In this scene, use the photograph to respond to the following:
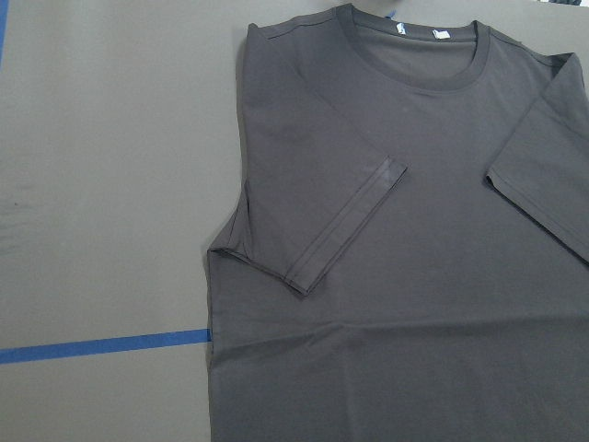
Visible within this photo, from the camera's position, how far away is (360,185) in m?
0.412

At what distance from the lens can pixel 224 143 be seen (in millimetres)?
400

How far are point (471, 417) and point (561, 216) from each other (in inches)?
9.25

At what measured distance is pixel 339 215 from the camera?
0.394 metres

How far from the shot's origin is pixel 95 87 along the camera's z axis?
0.392 m

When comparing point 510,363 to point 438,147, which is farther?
point 438,147

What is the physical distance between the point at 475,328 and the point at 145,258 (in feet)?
0.950

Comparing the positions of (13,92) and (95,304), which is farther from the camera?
(13,92)

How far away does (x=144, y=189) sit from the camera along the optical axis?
0.366 metres

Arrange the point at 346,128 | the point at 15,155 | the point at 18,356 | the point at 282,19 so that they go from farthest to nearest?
the point at 282,19
the point at 346,128
the point at 15,155
the point at 18,356

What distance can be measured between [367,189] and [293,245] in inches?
3.80

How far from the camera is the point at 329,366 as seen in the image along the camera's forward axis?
34.1cm

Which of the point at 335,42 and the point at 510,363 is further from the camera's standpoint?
the point at 335,42

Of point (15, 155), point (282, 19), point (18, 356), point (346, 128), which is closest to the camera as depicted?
point (18, 356)

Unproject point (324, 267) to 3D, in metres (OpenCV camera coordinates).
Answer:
(0.026, 0.038, 0.372)

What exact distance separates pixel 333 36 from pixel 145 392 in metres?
0.400

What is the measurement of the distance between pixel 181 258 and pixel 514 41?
488mm

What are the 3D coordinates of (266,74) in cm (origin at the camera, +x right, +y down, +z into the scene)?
(-2.9, -15.2, 43.7)

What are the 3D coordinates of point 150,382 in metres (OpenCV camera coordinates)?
(-0.105, 0.116, 0.312)

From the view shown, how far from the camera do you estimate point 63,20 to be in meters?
0.411

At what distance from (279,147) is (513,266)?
0.828 feet

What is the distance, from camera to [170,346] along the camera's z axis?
0.324m

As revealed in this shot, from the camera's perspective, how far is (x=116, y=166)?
0.368 m
